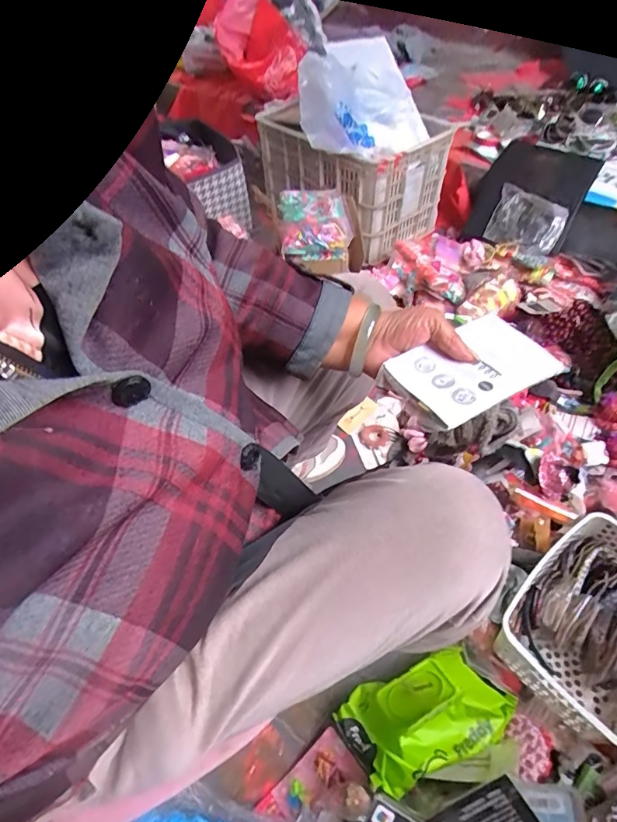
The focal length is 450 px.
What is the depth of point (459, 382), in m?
0.415
